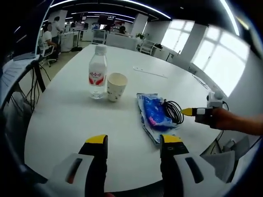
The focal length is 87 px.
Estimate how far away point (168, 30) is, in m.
3.249
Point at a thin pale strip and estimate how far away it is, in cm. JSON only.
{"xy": [150, 72], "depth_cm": 60.5}
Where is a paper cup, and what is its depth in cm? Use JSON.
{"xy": [116, 86], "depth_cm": 24.3}
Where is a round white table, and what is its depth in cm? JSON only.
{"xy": [61, 119], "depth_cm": 18.1}
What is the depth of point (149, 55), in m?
1.047
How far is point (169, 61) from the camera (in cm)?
299.2
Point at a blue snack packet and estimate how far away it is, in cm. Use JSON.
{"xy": [153, 115], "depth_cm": 27.5}
